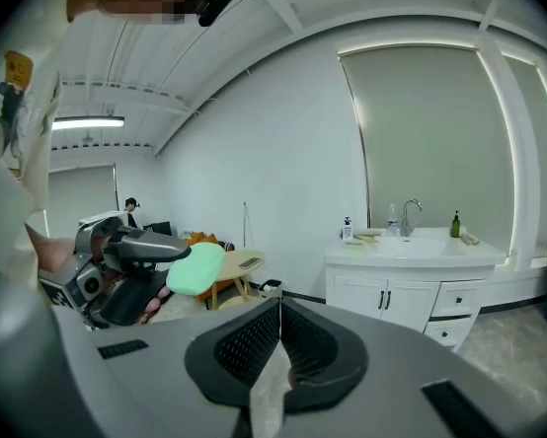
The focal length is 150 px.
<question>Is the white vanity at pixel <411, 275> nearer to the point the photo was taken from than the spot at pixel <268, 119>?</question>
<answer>Yep</answer>
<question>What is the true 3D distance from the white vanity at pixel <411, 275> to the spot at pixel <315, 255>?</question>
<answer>81.4 centimetres</answer>
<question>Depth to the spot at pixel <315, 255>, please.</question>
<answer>128.2 centimetres</answer>
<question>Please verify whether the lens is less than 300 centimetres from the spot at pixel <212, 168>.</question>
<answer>Yep</answer>
